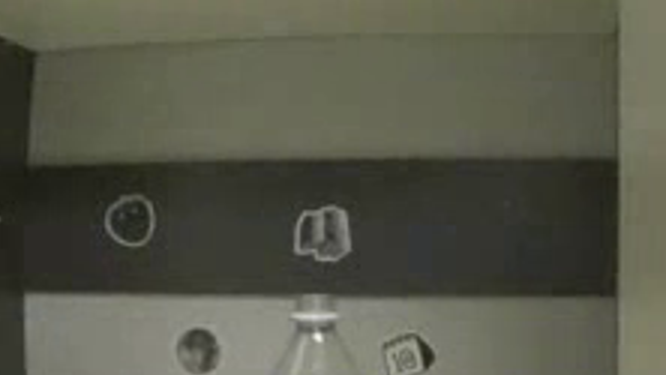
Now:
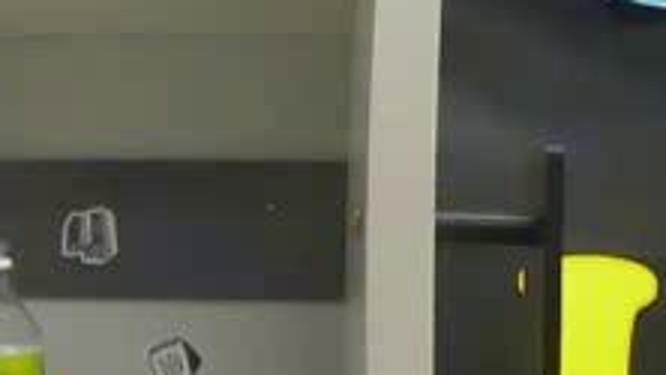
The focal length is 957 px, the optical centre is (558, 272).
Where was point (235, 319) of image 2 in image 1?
[470, 314]
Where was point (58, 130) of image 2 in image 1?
[286, 130]
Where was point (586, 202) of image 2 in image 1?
out of view
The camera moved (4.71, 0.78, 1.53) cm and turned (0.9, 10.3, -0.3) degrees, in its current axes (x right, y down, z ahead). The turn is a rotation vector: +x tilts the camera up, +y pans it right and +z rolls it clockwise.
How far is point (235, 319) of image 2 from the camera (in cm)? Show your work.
In image 1: (470, 314)
Lens distortion: too large to triangulate
Depth by eye ≈ 71.3 cm
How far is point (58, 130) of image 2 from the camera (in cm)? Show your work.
In image 1: (286, 130)
Lens distortion: too large to triangulate
Depth by eye ≈ 67.2 cm
